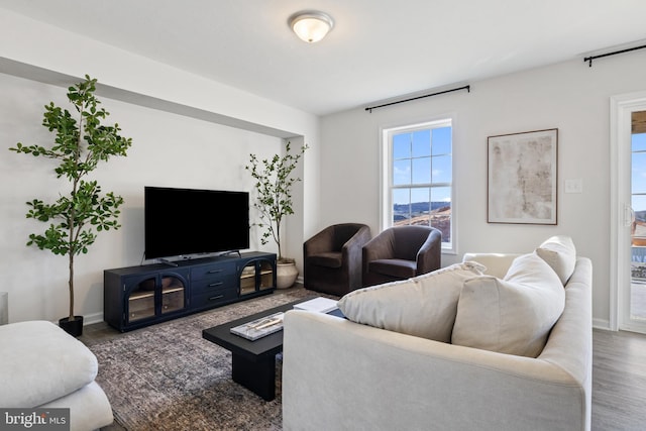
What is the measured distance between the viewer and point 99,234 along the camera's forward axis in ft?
10.5

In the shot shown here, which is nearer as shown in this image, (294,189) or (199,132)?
(199,132)

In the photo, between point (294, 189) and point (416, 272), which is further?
point (294, 189)

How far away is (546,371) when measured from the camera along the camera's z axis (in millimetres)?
751

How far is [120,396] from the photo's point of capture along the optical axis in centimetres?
191

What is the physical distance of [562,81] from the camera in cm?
323

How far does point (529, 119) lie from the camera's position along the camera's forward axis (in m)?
3.40

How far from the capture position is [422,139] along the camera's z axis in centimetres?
428

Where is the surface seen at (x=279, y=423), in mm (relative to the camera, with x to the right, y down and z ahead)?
(-223, 1057, 1680)

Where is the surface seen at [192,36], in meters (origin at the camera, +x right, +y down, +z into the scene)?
(-1.10, -1.50, 2.77)

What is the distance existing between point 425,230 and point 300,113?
243 cm

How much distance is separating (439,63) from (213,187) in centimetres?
290

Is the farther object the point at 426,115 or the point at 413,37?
the point at 426,115

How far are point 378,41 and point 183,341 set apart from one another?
301 cm

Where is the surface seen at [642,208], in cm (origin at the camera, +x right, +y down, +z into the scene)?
(286, -6, 296)

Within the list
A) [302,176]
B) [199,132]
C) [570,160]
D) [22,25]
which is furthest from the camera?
[302,176]

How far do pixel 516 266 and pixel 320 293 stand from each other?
9.92 ft

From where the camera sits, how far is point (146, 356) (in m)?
2.43

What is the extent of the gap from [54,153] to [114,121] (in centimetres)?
69

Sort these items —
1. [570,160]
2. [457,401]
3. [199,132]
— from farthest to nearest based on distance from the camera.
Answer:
[199,132], [570,160], [457,401]

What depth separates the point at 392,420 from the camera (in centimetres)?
97

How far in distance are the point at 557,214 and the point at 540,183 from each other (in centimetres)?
35

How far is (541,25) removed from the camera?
8.50 feet
